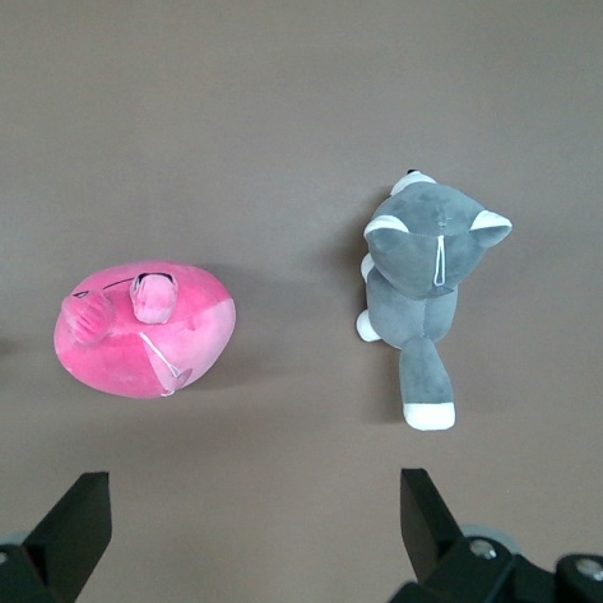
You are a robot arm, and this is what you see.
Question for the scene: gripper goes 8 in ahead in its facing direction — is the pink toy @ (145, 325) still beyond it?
yes

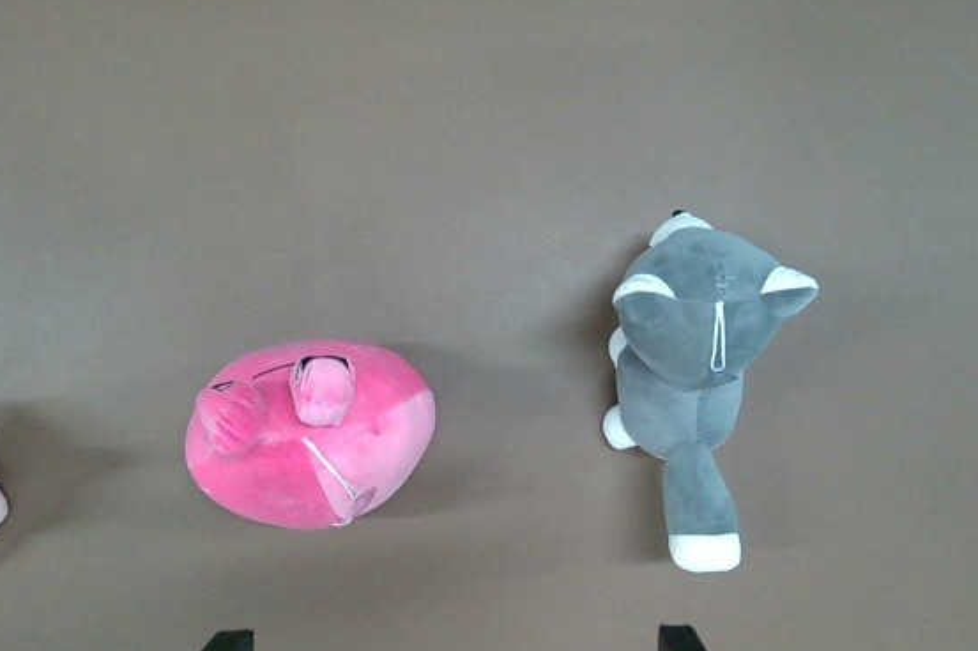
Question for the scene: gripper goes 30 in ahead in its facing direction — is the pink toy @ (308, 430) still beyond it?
no

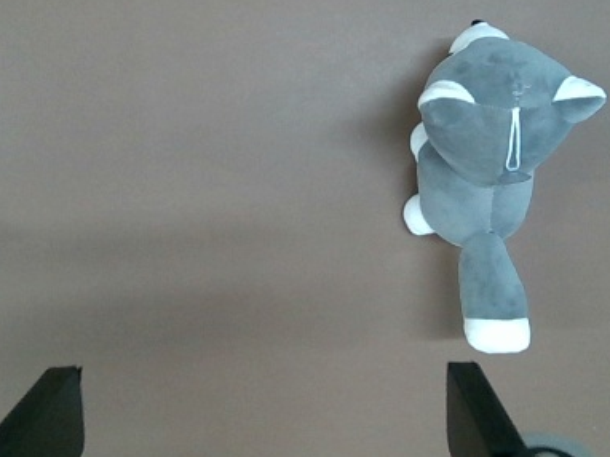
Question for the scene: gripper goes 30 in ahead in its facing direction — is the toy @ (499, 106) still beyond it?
no

